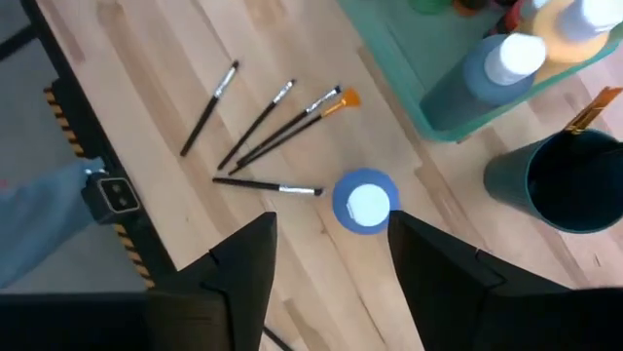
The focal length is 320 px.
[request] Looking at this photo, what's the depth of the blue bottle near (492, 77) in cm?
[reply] 21.2cm.
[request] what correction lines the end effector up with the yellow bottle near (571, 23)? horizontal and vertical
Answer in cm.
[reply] Move 15.9cm right and 7.5cm up to align with the yellow bottle near (571, 23).
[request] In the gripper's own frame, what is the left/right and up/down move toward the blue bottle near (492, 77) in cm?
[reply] Move 11.3cm right and 4.2cm up.
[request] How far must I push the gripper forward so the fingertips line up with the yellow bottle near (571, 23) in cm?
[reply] 12.8cm ahead.
